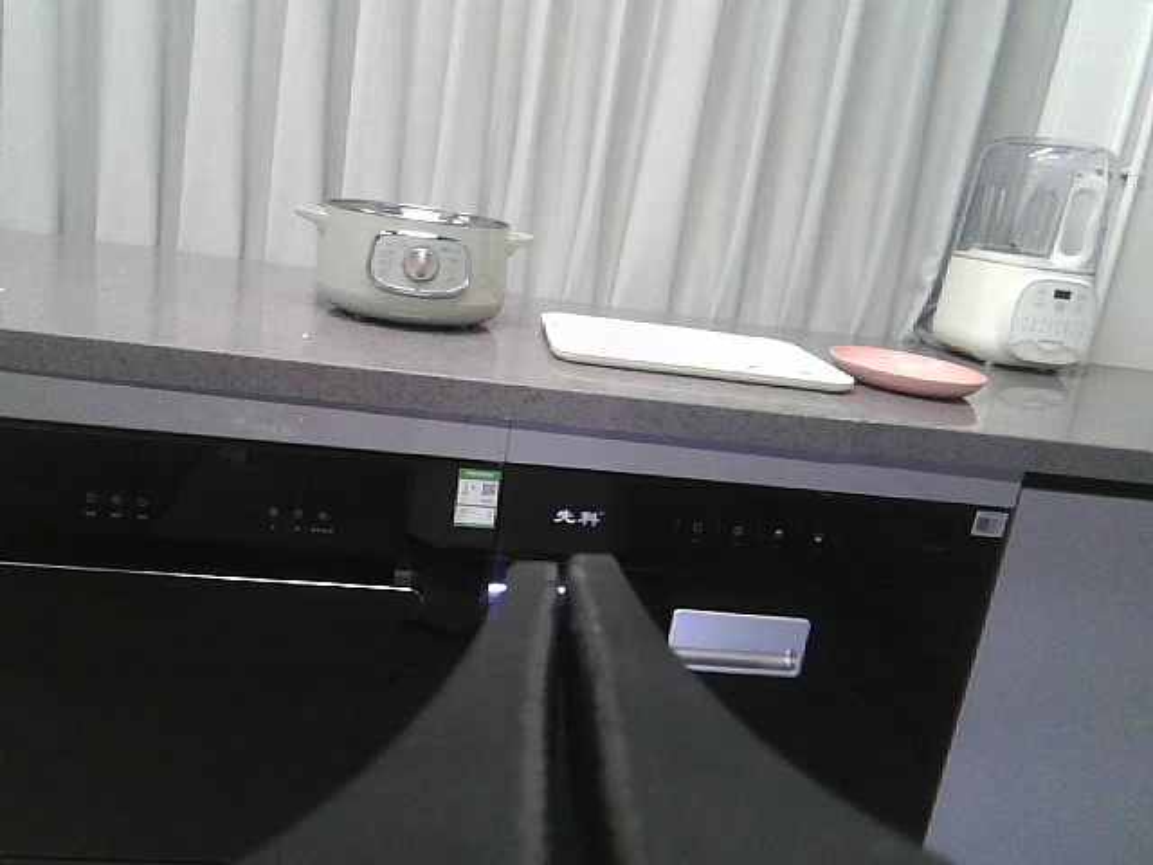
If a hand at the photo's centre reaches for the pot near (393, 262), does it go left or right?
left

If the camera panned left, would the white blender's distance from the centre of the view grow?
yes

